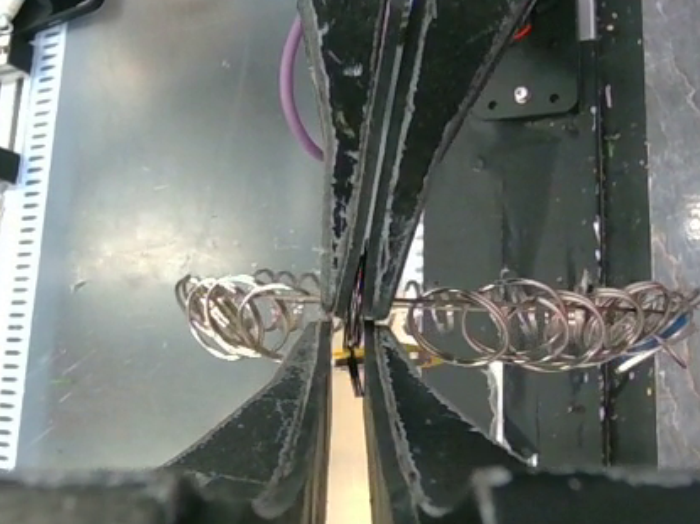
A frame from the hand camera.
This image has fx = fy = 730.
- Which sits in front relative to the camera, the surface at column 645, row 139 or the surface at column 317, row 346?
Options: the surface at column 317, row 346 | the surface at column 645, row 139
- the surface at column 317, row 346
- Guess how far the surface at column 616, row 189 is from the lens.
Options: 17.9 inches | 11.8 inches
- 17.9 inches
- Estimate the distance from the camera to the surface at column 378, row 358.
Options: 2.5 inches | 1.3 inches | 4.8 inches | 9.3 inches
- 4.8 inches
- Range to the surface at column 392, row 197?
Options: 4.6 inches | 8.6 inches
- 4.6 inches
